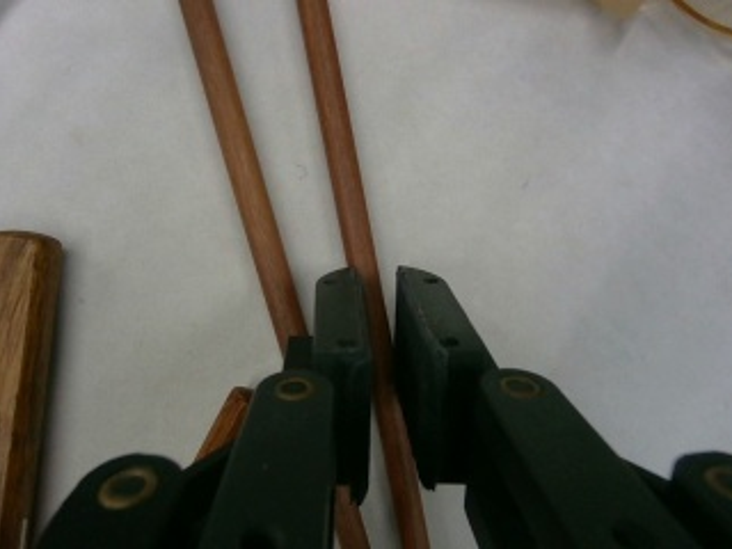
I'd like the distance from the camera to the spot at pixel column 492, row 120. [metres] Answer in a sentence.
Relative to the camera, the spot at pixel column 492, row 120 sits at a depth of 0.122 m.
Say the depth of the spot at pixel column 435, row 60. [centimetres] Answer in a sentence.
The range from the camera to the spot at pixel column 435, row 60 is 12.1 cm.
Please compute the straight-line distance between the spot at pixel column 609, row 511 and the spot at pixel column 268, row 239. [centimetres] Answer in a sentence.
The vector from the spot at pixel column 609, row 511 to the spot at pixel column 268, row 239 has a length of 8.4 cm.
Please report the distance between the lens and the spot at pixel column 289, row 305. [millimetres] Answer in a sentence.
The spot at pixel column 289, row 305 has a depth from the camera of 109 mm.
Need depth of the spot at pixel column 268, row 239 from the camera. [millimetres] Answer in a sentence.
The depth of the spot at pixel column 268, row 239 is 110 mm.
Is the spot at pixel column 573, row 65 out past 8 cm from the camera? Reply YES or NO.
YES.
